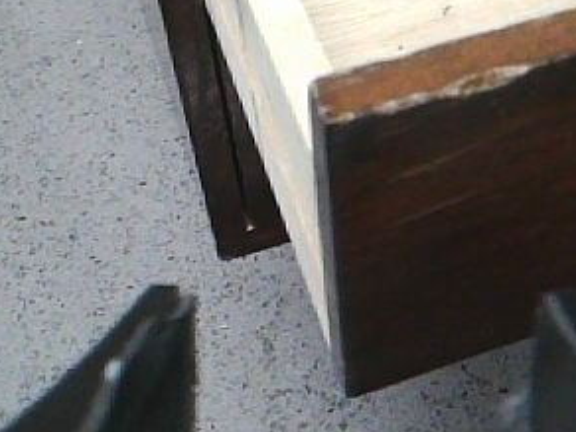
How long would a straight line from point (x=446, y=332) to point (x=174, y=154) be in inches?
9.0 inches.
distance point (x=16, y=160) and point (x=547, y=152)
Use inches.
11.5 inches.
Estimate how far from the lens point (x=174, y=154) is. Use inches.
15.7 inches.
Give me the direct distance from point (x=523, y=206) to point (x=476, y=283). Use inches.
0.8 inches.
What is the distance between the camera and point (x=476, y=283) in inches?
7.1 inches.
